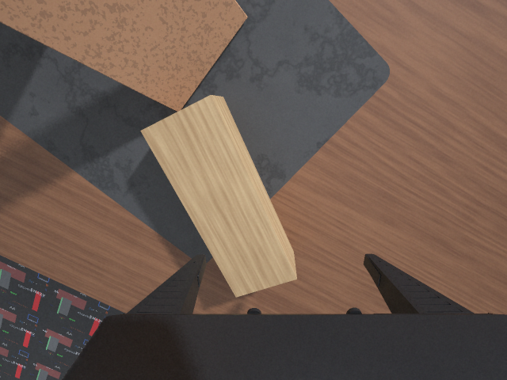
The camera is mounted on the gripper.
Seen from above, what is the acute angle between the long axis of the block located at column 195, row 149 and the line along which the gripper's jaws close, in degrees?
66
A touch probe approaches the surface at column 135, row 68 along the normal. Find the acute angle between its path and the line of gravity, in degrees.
53
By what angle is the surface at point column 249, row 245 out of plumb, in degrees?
90
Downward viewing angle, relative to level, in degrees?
70
